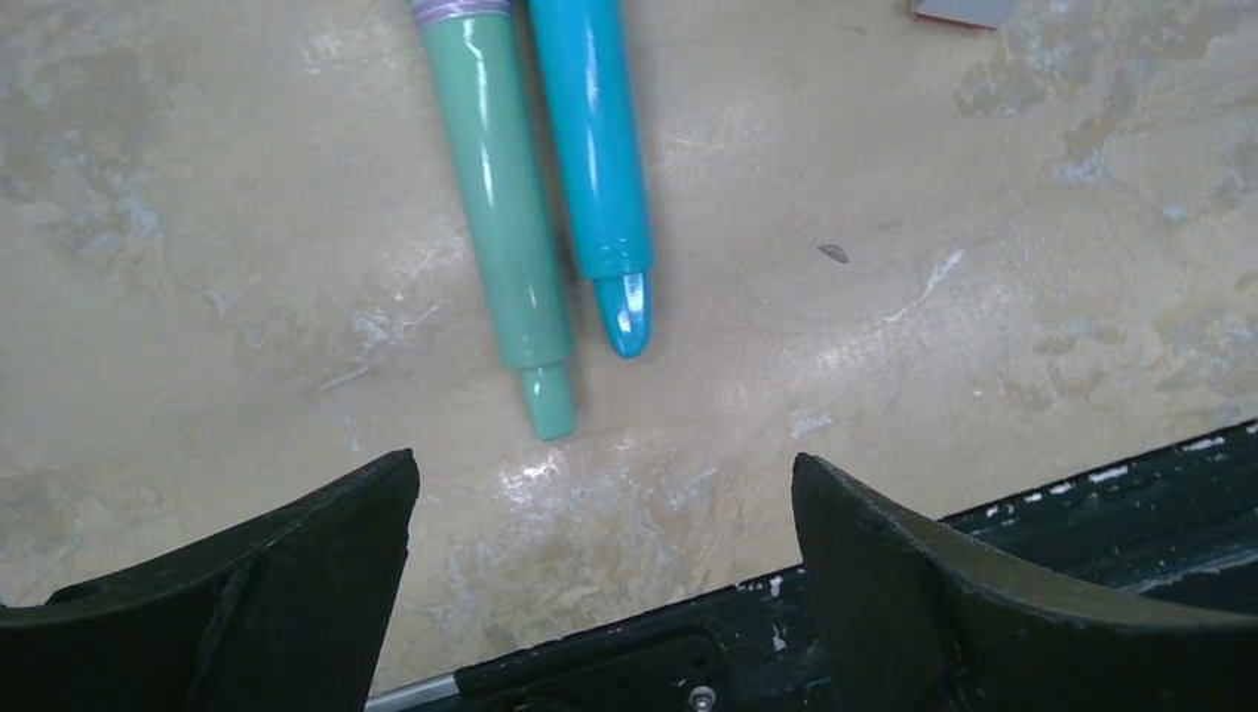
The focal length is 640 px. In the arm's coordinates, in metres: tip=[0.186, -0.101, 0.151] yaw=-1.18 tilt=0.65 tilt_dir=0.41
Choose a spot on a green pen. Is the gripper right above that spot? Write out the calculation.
Green pen: pixel (512, 266)
Spot straight below the gripper: (620, 355)
Offset right in the picture: about -0.043 m
Offset up in the picture: about 0.040 m
Picture right, in the arm's axes = (cos(yaw), sin(yaw)) = (cos(-1.18), sin(-1.18)) = (0.381, -0.925)
Picture up, in the arm's axes = (-sin(yaw), cos(yaw)) = (0.925, 0.381)
Move = offset right * picture right + offset up * picture up = -0.043 * (0.381, -0.925) + 0.040 * (0.925, 0.381) = (0.021, 0.055) m
New position = tip + move = (0.186, -0.101) + (0.021, 0.055) = (0.207, -0.046) m
Distance to move = sqrt(0.021^2 + 0.055^2) = 0.059 m
Lined up (within 0.02 m)? 0.059 >= 0.02, so no
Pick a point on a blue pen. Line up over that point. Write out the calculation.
Blue pen: pixel (579, 33)
Spot straight below the gripper: (620, 355)
Offset right in the picture: about -0.016 m
Offset up in the picture: about 0.124 m
Picture right, in the arm's axes = (cos(yaw), sin(yaw)) = (cos(-1.18), sin(-1.18)) = (0.381, -0.925)
Picture up, in the arm's axes = (-sin(yaw), cos(yaw)) = (0.925, 0.381)
Move = offset right * picture right + offset up * picture up = -0.016 * (0.381, -0.925) + 0.124 * (0.925, 0.381) = (0.109, 0.062) m
New position = tip + move = (0.186, -0.101) + (0.109, 0.062) = (0.295, -0.039) m
Distance to move = sqrt(0.109^2 + 0.062^2) = 0.125 m
Already lined up (within 0.02 m)? 0.125 >= 0.02, so no
